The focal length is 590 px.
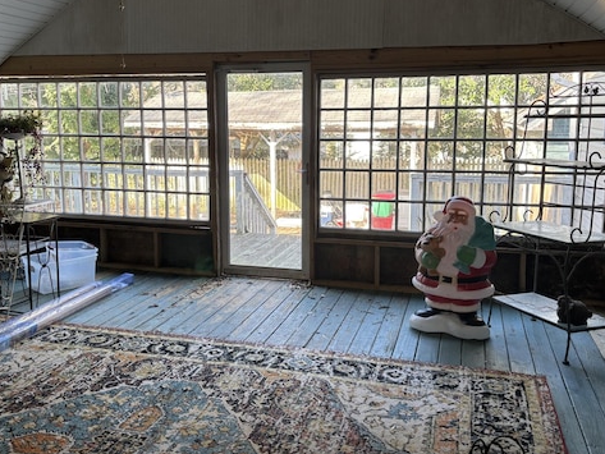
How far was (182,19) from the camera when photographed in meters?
4.88

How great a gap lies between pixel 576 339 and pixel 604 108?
1.67 m

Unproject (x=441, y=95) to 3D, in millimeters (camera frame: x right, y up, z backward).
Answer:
(1076, 1020, -4589)

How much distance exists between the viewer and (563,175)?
4.44 m

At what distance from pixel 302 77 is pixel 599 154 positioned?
7.49 feet

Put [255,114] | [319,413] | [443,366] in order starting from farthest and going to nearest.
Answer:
1. [255,114]
2. [443,366]
3. [319,413]

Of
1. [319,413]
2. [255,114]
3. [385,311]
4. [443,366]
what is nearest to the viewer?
[319,413]

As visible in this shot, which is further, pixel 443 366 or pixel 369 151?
pixel 369 151

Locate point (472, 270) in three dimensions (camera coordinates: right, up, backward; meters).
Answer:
(1.07, -0.27, -3.79)

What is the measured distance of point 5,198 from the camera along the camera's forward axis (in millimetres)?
4465

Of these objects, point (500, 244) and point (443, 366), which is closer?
point (443, 366)

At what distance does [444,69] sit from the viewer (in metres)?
4.49

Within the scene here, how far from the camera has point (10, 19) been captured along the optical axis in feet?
15.7

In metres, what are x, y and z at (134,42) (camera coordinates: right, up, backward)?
(-1.45, 1.59, -5.02)

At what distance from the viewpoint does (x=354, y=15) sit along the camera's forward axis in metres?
4.53

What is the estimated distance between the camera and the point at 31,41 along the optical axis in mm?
5249

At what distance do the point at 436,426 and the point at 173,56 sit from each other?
12.0ft

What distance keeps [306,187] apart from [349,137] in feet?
1.79

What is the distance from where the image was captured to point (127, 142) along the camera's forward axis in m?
5.37

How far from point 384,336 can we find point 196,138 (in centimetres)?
245

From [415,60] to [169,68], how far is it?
2054 mm

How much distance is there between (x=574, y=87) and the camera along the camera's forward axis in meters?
4.25

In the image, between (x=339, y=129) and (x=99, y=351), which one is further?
(x=339, y=129)
